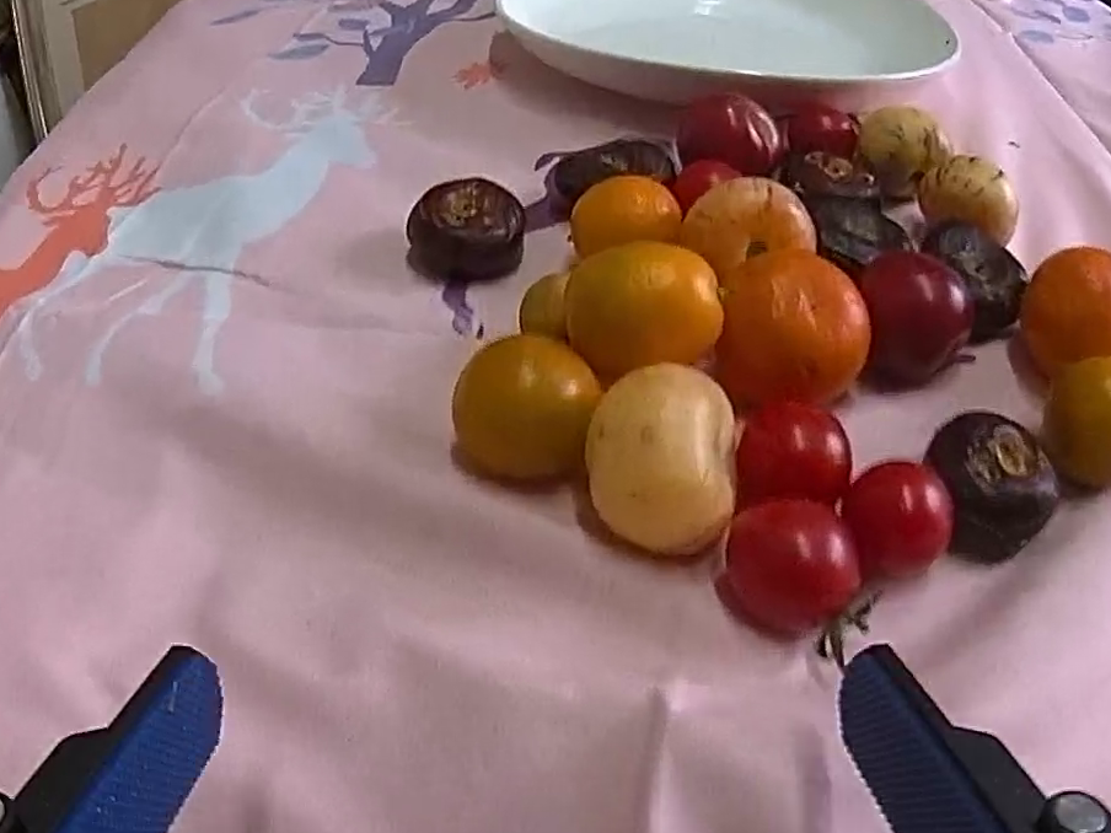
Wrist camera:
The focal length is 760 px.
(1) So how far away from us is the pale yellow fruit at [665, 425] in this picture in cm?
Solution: 16.6 cm
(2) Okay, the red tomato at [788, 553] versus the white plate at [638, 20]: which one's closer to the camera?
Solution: The red tomato
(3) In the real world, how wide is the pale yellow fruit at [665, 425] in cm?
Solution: 3.4 cm
